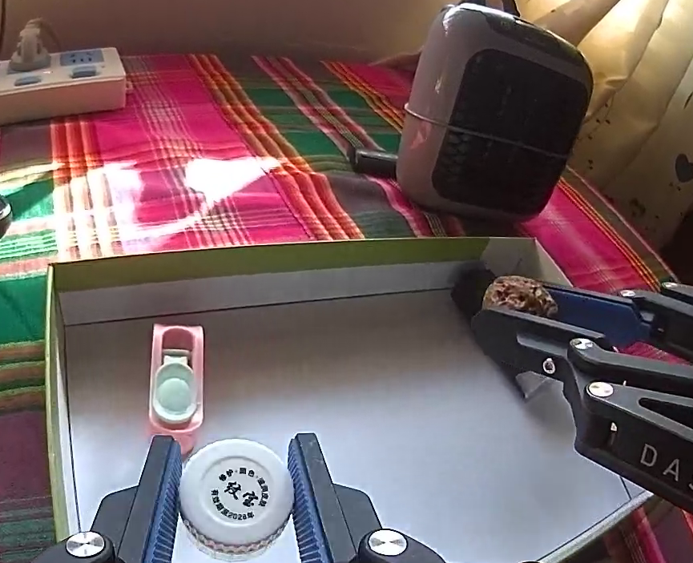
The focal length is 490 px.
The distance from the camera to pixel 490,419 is 20.8 centimetres.
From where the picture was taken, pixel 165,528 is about 8.4 centimetres away.
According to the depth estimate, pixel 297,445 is 11.3 centimetres from the camera.
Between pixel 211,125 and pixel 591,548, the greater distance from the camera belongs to pixel 211,125.
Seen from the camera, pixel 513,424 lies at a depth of 21.0 centimetres.
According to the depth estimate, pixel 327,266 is 21.1 centimetres from the camera.
